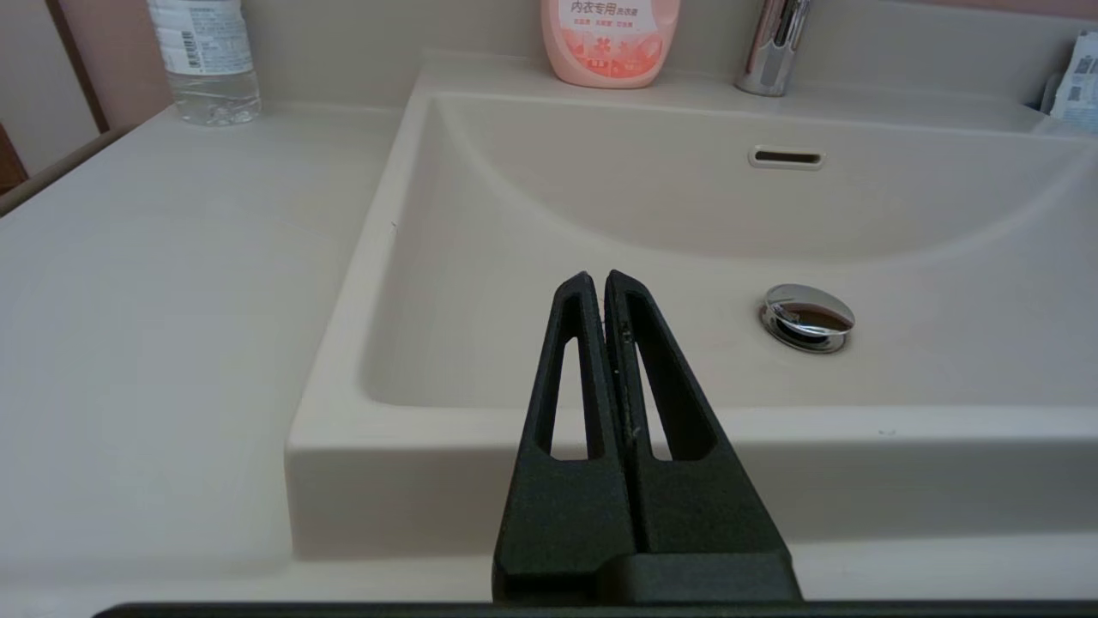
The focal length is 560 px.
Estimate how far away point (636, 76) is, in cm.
45.6
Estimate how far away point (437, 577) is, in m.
0.19
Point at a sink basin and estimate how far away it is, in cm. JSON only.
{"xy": [916, 436], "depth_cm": 18.1}
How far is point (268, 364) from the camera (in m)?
0.26
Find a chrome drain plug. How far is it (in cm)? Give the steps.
Location: (806, 316)
Opposite edges: (764, 300), (848, 336)
Size in the image = √((848 − 764)² + (336 − 300)²) = 91 px
Actual size ≈ 6.3 cm
Distance = focal length × actual size ÷ size in the image = 560 × 6.3 ÷ 91 = 38.8 cm
